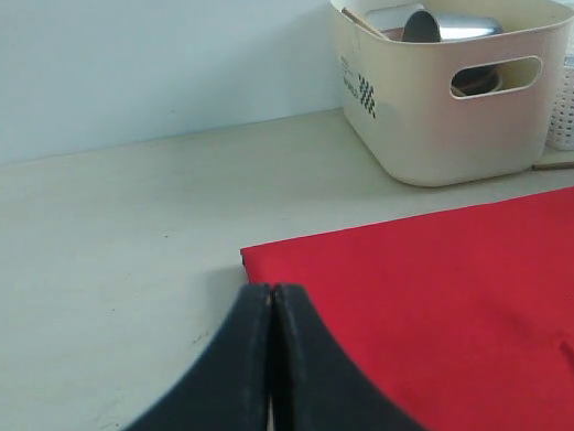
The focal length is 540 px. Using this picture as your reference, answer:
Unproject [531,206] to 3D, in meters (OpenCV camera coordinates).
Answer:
(0.206, -0.008, 0.467)

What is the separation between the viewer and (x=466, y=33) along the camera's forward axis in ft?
1.73

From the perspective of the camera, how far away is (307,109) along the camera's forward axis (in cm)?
69.7

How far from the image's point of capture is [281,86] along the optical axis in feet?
2.20

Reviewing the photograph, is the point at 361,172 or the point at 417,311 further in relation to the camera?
the point at 361,172

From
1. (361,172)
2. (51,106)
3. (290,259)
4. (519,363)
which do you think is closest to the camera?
(519,363)

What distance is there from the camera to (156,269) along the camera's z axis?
455 mm

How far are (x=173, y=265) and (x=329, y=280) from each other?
5.37 inches

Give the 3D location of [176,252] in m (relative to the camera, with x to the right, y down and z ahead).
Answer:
(-0.096, 0.032, 0.472)

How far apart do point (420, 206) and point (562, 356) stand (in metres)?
0.19

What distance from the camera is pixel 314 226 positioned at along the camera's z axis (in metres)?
0.48

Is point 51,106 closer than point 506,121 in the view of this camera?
No

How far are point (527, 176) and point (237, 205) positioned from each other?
27.7cm

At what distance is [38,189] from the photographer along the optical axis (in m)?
0.59

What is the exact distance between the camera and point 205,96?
658 millimetres

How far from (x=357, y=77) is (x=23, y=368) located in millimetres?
394

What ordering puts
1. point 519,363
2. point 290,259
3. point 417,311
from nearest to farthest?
point 519,363 < point 417,311 < point 290,259

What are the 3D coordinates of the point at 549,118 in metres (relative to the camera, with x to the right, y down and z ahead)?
(0.244, -0.091, 0.512)

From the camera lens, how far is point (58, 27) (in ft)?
1.89

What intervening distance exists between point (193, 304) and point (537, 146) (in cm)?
34.9

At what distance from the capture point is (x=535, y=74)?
0.47 metres

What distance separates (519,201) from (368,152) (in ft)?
0.56
